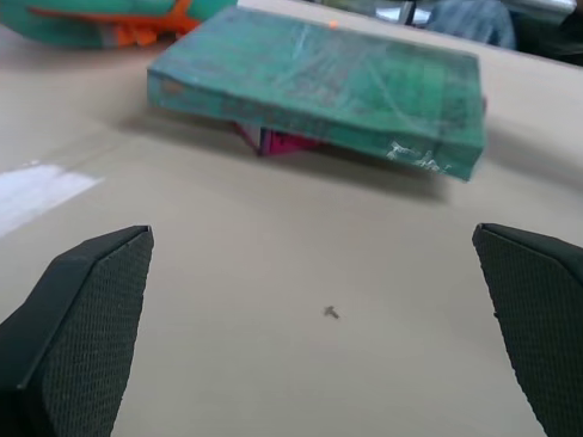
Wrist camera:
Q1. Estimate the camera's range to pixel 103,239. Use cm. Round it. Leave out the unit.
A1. 9

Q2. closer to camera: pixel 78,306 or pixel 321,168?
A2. pixel 78,306

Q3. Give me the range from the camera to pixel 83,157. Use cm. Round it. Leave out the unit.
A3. 30

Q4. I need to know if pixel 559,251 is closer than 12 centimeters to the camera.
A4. yes

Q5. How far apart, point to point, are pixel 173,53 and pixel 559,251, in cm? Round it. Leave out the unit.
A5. 31

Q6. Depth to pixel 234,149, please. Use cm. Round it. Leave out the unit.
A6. 33

